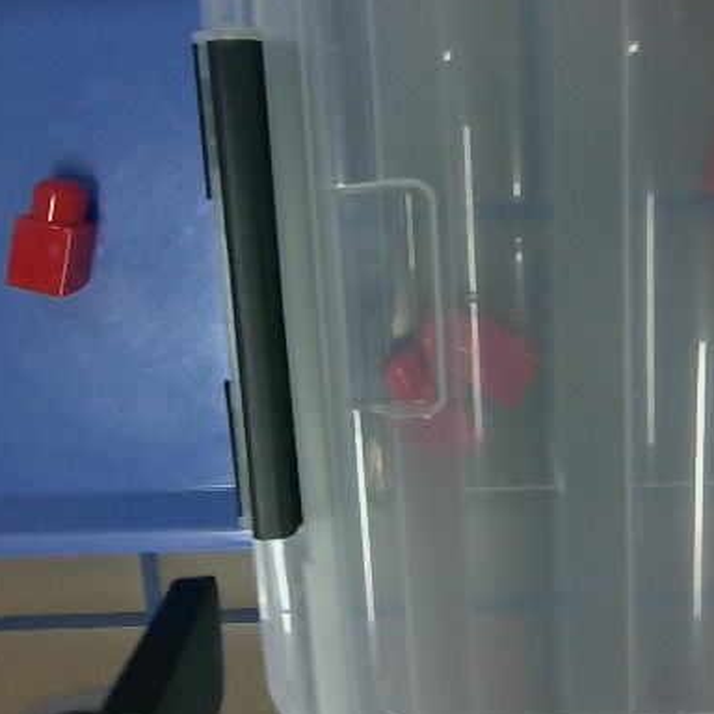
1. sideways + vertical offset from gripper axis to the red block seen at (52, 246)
left 196 mm, then up 44 mm
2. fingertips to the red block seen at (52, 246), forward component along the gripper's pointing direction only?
283 mm
